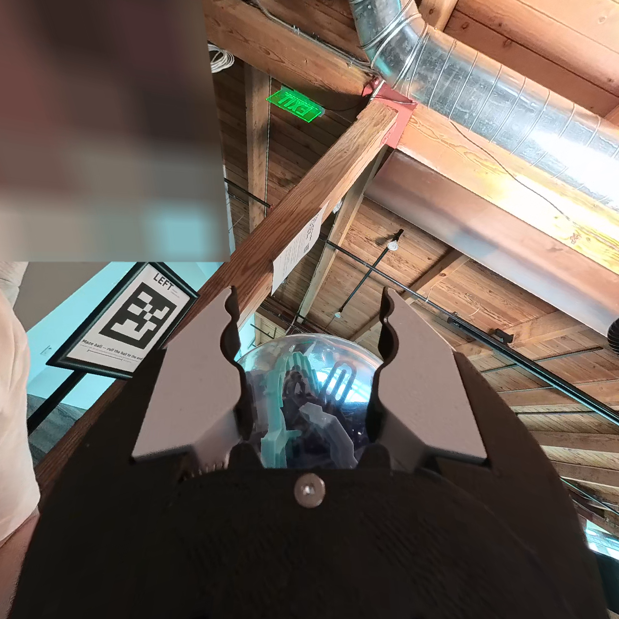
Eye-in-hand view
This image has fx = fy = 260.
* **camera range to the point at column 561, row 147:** 1.19 meters
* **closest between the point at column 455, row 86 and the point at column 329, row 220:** the point at column 455, row 86
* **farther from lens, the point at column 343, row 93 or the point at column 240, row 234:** the point at column 240, row 234
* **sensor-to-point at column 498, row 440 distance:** 0.06 meters
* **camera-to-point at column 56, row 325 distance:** 2.59 meters
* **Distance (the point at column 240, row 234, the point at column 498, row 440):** 5.00 meters
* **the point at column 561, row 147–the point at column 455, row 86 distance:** 0.56 meters
